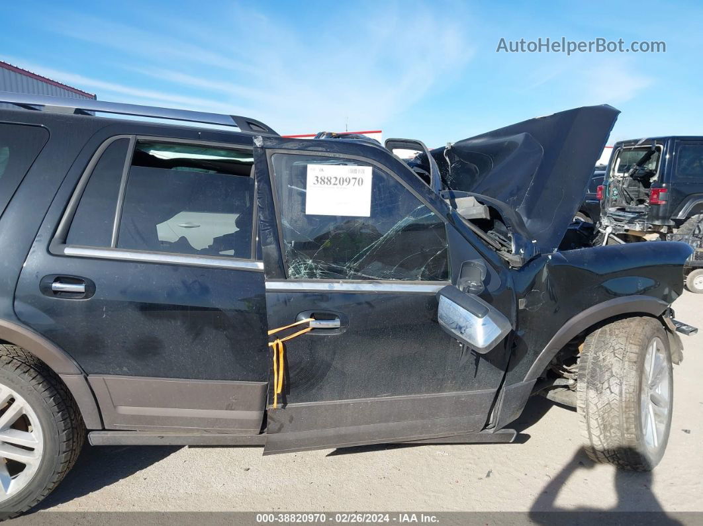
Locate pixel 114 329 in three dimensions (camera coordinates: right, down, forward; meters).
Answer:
(-1.12, 0.31, 2.24)

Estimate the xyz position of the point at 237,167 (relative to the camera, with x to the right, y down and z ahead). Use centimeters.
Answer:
(-70, -58, 289)

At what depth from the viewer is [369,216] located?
2.40m

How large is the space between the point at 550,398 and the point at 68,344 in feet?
9.66

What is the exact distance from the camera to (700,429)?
11.1 feet

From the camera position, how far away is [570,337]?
2758 millimetres

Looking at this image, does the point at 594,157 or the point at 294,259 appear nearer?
the point at 294,259

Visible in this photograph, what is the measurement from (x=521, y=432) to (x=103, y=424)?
2.70 meters

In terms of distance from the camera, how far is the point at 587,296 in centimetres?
277

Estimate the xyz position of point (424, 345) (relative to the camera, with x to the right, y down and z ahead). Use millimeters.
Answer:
(376, 422, 2441)

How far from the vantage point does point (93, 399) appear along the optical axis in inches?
91.6

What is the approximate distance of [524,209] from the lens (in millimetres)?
2967

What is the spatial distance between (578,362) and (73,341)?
286 centimetres

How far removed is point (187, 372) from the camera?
232 cm

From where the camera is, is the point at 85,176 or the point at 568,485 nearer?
the point at 85,176

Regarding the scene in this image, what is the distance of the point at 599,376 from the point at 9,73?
50.8ft

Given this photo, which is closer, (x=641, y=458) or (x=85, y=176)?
(x=85, y=176)

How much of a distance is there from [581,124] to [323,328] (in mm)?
2102

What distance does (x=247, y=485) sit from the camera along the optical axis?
2.75 metres

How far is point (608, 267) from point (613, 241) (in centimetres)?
198

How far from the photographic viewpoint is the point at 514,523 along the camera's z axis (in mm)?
2475
